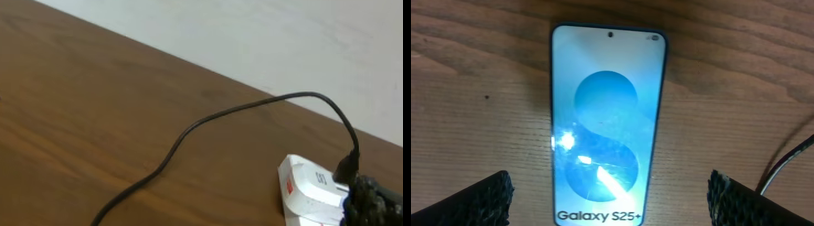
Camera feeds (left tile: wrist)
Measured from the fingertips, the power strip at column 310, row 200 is 275 mm away.
